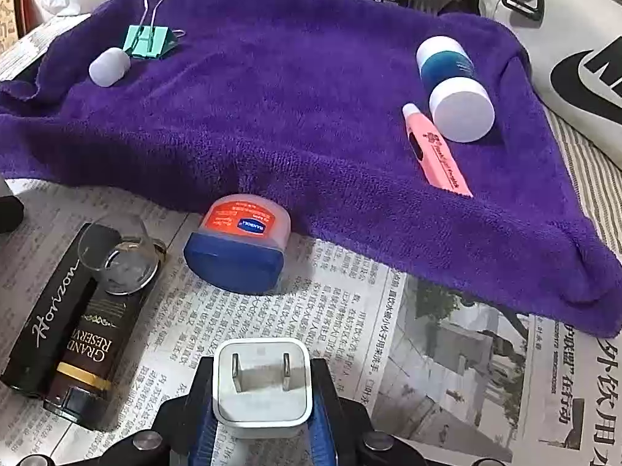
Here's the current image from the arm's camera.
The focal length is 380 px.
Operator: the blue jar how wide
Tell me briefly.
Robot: 1.3 inches or so.
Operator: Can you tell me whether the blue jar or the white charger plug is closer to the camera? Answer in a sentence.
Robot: The white charger plug is the nearer one.
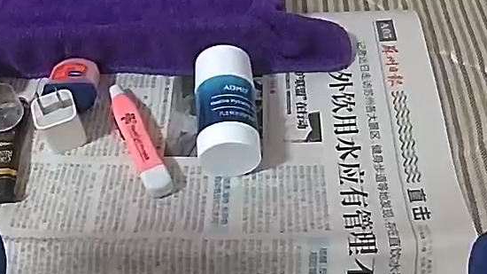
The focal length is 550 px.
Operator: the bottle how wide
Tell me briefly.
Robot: 1.4 inches or so.
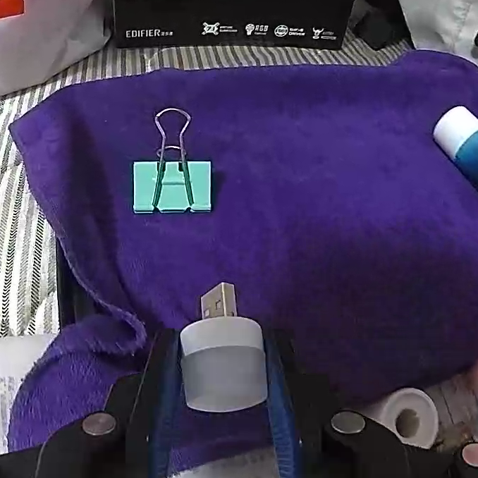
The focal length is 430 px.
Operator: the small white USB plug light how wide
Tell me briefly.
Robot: 0.9 inches or so.
